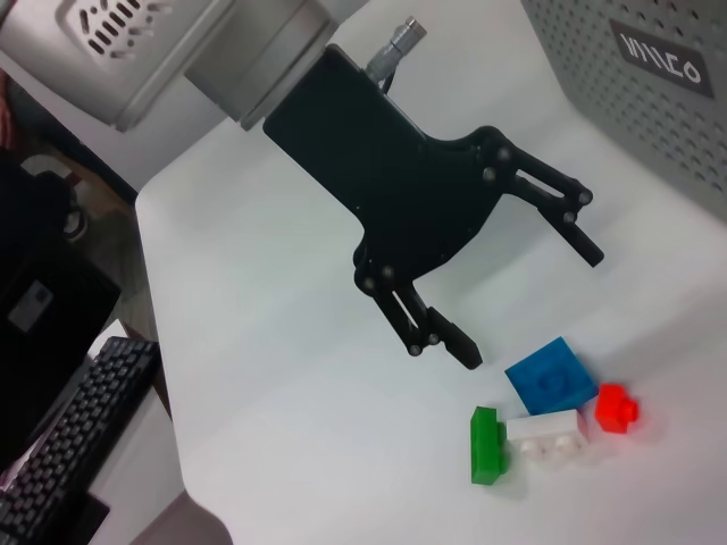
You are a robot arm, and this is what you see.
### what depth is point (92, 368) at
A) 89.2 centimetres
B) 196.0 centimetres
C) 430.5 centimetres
A) 89.2 centimetres

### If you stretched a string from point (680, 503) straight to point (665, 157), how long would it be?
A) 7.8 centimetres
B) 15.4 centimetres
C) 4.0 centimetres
B) 15.4 centimetres

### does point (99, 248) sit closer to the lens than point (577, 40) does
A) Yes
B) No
B) No

